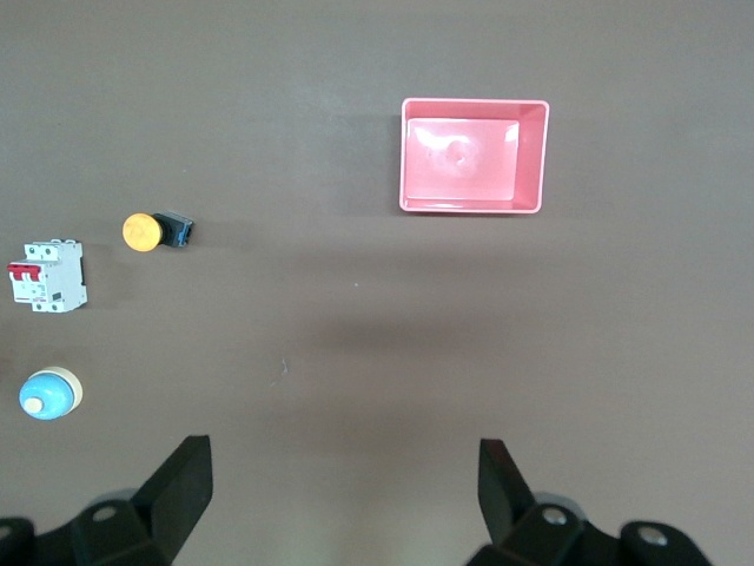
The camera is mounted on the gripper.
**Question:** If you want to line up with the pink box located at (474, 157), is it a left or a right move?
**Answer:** Right

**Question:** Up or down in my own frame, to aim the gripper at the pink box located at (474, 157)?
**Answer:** Up

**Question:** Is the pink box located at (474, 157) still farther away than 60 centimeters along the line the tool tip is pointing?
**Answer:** No

